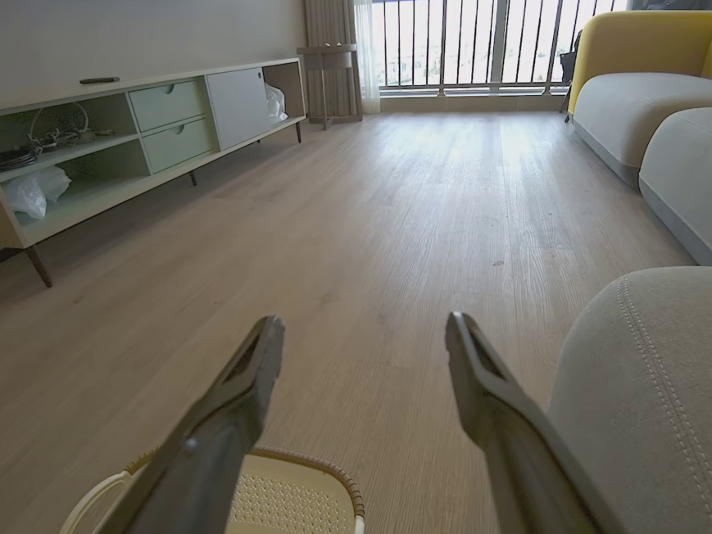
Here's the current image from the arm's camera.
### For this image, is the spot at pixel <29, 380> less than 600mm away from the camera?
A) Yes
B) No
B)

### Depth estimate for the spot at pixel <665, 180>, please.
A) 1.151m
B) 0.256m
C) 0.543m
A)

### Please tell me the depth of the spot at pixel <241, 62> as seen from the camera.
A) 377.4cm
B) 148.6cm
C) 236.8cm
C)

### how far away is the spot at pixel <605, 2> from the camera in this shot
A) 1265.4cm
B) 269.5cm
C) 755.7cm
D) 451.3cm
B)

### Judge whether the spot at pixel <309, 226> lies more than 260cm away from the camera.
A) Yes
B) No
B)

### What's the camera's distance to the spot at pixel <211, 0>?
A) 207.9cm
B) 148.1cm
A)

